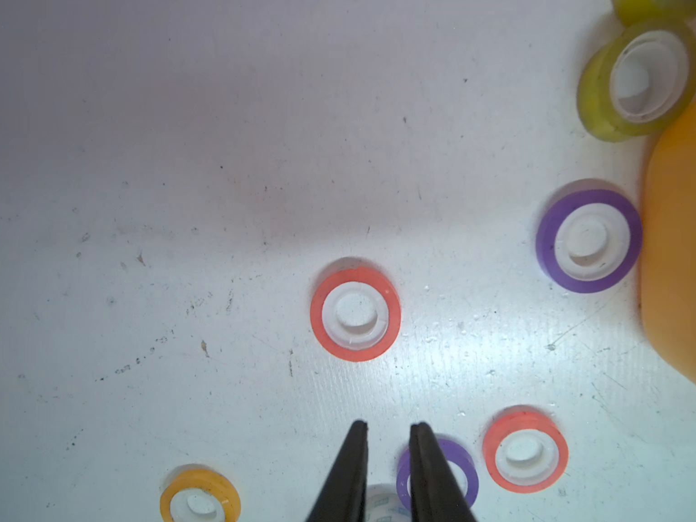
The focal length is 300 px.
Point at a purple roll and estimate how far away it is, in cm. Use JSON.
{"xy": [599, 270], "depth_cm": 17.0}
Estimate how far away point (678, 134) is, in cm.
14.0
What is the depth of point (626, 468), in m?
0.20
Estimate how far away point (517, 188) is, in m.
0.17
